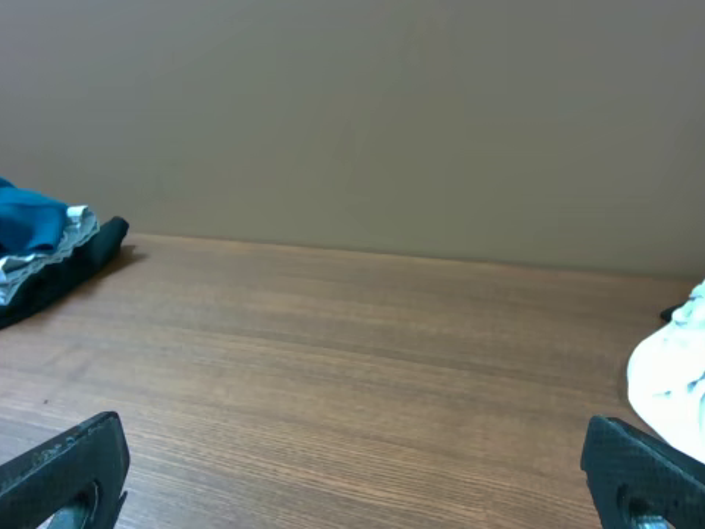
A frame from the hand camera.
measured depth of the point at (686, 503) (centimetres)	6.6
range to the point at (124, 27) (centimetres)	61.4
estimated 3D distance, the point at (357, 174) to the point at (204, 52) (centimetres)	24.4
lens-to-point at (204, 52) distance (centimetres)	59.9
